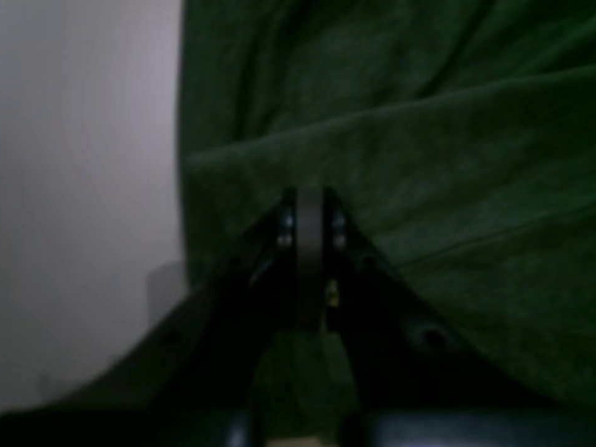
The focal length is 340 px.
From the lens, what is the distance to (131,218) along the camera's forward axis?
14.7 cm

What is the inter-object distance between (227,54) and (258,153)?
3.9 centimetres

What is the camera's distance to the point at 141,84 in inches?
5.48

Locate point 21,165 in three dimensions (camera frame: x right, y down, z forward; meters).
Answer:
(-0.122, -0.026, 0.151)

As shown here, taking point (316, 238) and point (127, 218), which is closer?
point (316, 238)

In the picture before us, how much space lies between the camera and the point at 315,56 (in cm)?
13.4

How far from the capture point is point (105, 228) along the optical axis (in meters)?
0.15

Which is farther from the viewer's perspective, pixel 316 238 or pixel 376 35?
pixel 376 35

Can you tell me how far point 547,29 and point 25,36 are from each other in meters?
0.21

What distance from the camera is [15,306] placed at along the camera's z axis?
160mm

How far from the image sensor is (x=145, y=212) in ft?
0.48

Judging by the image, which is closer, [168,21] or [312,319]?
[312,319]

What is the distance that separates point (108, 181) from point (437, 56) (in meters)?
0.14

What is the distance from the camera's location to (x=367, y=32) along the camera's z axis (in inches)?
5.08

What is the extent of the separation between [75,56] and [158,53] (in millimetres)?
36

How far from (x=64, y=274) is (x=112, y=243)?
2.9 centimetres

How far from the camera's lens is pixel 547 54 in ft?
0.42

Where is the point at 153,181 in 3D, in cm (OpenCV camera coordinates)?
(-6.1, -1.8, 14.4)

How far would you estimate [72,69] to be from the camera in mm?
142

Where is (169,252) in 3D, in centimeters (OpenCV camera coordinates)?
(-5.5, 1.3, 14.7)

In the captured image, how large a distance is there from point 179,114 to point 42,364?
0.14 metres
